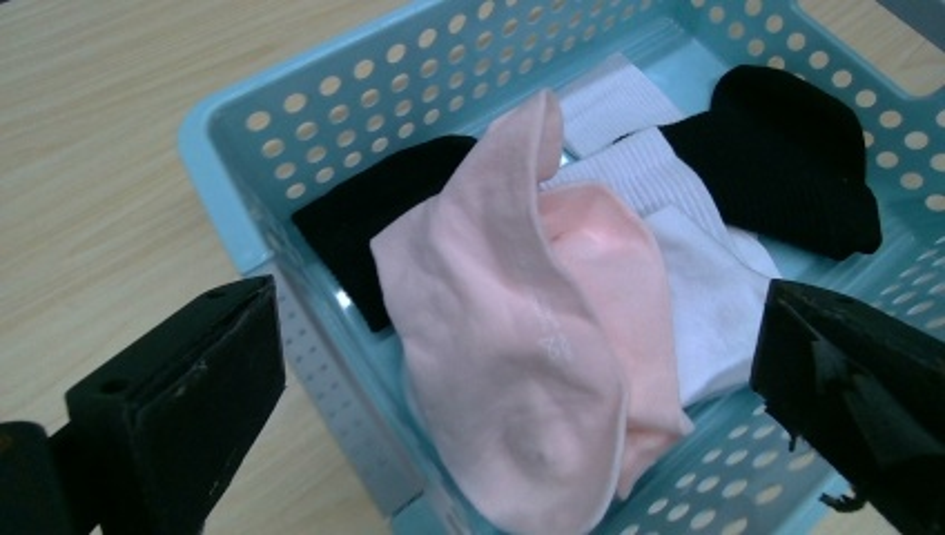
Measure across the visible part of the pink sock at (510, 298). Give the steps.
Real size ≈ 13.1 cm
Endpoints: (437, 196), (638, 477)
Size in the image = √((638 - 437)² + (477 - 196)²) = 345 px
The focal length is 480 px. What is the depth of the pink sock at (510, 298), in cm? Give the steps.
Distance = focal length × real size / size in the image = 480 × 13.1 / 345 = 18.2 cm
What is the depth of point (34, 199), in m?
0.239
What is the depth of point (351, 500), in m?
0.198
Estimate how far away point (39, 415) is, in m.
0.203
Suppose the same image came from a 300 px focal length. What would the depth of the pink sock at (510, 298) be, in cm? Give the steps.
Distance = focal length × real size / size in the image = 300 × 13.1 / 345 = 11.4 cm
